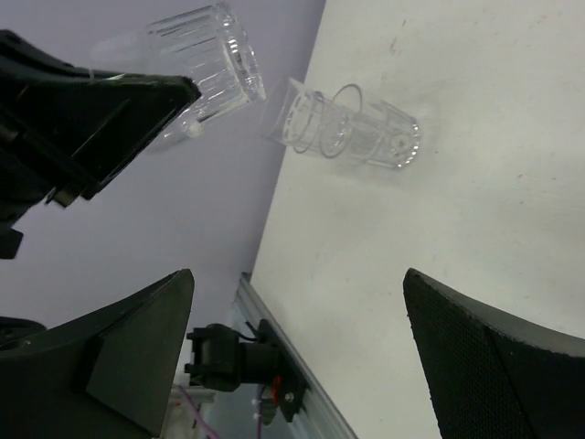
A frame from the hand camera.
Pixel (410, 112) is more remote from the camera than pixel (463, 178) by 3.5 in.
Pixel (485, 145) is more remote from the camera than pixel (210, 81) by 3.8 in.
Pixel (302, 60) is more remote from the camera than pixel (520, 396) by 28.1 in.
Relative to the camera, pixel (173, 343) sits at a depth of 4.9 in.
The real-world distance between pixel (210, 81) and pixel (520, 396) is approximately 8.7 in.
